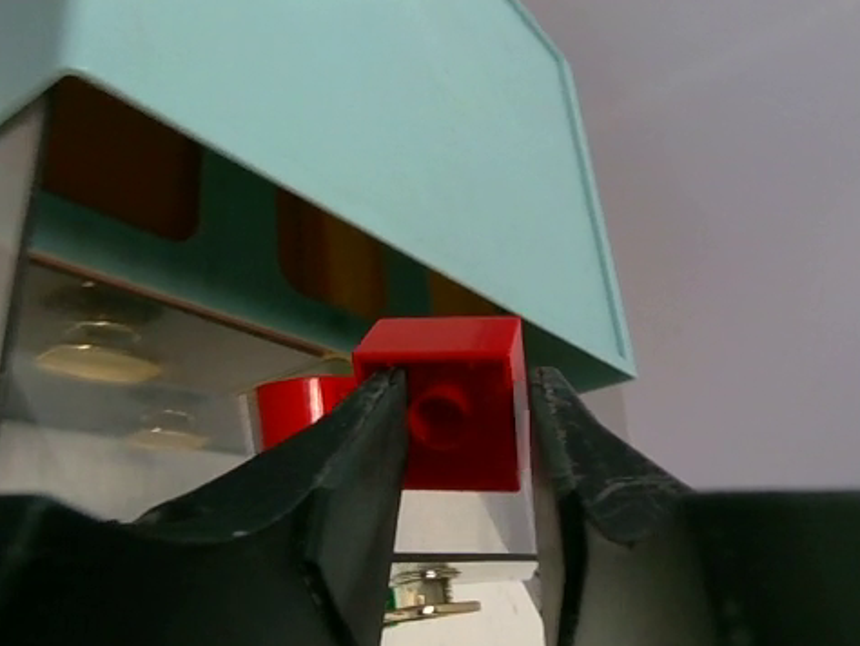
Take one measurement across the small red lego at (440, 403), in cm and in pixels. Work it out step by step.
Physical size ~ 3.6 cm
Edge pixels: (440, 318), (440, 489)
Size in pixels = 489 - 318 = 171 px
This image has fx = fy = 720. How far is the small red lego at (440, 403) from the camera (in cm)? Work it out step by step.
Depth = focal length * physical size / size in pixels = 720 * 3.6 / 171 = 15.2 cm
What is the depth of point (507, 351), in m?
0.138
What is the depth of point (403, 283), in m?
0.368
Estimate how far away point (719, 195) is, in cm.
56.9
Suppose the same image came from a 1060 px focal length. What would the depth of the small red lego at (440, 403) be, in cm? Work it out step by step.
Depth = focal length * physical size / size in pixels = 1060 * 3.6 / 171 = 22.3 cm
